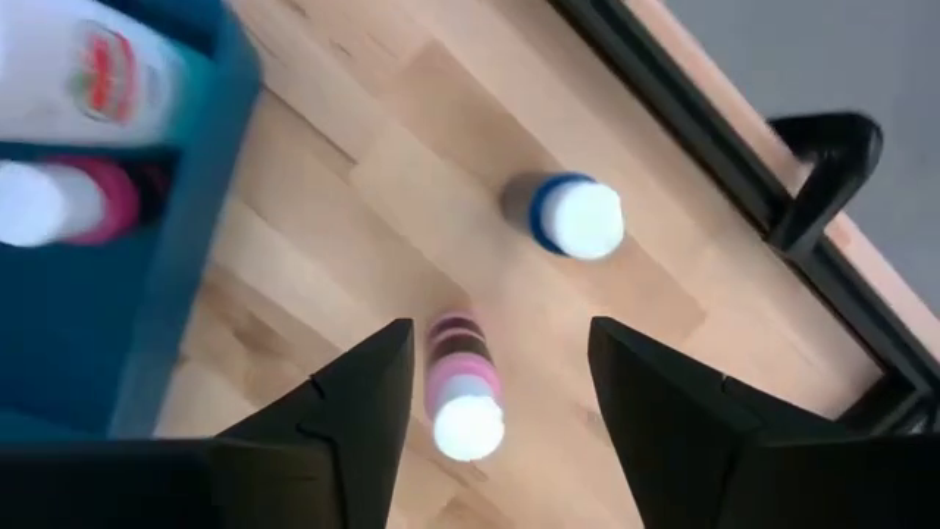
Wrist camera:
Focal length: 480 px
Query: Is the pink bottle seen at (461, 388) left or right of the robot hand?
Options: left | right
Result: left
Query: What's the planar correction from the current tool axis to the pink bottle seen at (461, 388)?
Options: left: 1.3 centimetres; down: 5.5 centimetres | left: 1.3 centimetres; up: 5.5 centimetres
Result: left: 1.3 centimetres; down: 5.5 centimetres
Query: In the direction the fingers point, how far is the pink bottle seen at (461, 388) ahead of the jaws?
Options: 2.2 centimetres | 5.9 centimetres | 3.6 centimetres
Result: 5.9 centimetres
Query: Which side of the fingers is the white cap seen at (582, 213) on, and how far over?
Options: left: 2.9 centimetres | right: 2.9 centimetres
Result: right: 2.9 centimetres
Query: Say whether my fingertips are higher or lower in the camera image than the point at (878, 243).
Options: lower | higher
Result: lower
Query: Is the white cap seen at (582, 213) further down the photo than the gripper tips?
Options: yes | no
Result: no
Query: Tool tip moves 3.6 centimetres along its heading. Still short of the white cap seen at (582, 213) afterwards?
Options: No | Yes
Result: Yes
